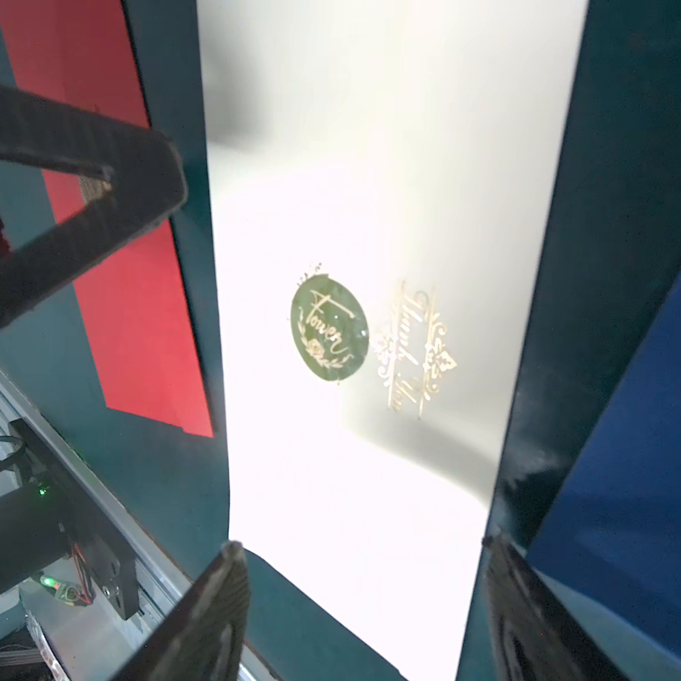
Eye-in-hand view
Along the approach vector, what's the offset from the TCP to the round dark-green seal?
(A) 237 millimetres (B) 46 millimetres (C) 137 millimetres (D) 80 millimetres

(B) 46 millimetres

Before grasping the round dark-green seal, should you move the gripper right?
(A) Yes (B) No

(B) No

